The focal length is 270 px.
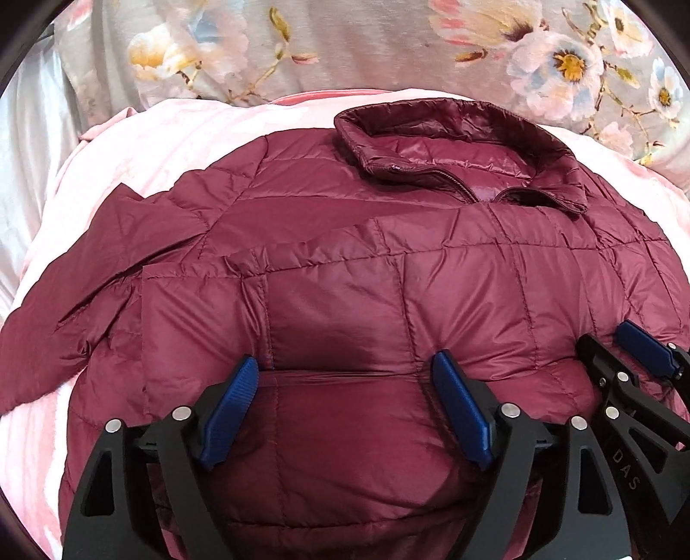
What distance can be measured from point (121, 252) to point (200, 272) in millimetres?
85

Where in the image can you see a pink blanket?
(130, 142)

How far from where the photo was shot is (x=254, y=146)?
0.742 ft

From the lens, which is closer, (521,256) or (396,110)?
(521,256)

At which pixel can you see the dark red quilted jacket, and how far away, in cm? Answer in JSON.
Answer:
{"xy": [345, 267], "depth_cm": 11.6}

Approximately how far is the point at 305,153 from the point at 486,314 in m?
0.192

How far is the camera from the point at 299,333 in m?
0.109

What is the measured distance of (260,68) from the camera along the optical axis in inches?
12.57

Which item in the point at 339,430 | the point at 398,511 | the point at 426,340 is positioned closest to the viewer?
the point at 398,511

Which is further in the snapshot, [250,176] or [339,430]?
[250,176]

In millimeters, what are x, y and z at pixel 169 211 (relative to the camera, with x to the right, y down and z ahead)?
(-134, -56, 164)

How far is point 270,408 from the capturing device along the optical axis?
0.097m

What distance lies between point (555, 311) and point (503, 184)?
12.6 centimetres

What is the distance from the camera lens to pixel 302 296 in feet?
0.373

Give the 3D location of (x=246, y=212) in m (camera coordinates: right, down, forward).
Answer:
(-0.067, -0.050, 0.166)

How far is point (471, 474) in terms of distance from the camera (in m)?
0.064

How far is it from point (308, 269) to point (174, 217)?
12.4cm

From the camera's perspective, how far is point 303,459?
0.243 ft

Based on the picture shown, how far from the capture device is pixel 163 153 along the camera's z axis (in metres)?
0.245
